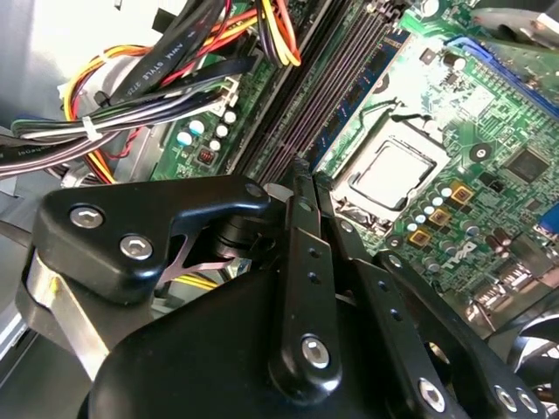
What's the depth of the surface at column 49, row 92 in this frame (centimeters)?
19.7 centimeters
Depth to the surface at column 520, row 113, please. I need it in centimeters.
18.1 centimeters
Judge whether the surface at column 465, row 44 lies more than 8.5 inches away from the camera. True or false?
false
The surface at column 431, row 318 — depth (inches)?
3.9 inches
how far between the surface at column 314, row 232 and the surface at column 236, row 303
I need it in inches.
1.6 inches
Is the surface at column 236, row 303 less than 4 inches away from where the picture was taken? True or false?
true
